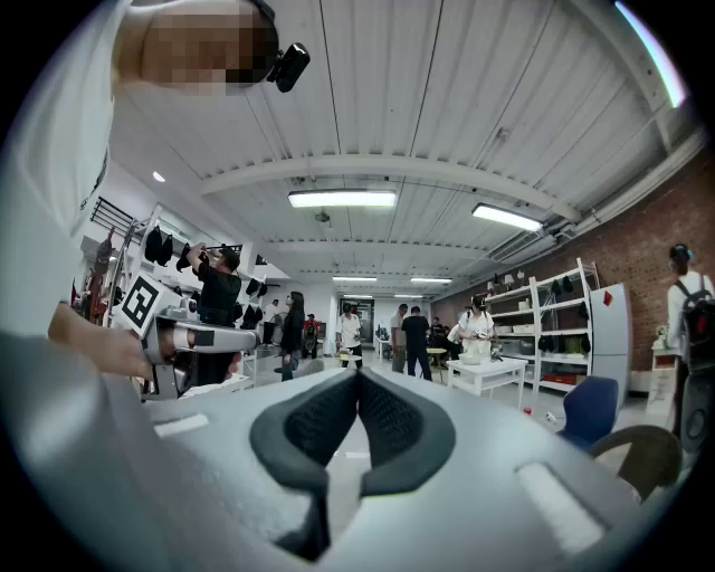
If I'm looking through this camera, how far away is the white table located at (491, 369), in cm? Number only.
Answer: 133.5
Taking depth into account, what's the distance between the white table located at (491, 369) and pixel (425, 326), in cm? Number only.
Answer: 154.6
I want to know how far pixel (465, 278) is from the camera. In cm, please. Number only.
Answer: 480.5
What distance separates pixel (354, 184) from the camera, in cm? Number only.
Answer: 196.2
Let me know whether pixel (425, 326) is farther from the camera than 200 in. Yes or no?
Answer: no
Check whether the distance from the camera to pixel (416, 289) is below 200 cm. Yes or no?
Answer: no
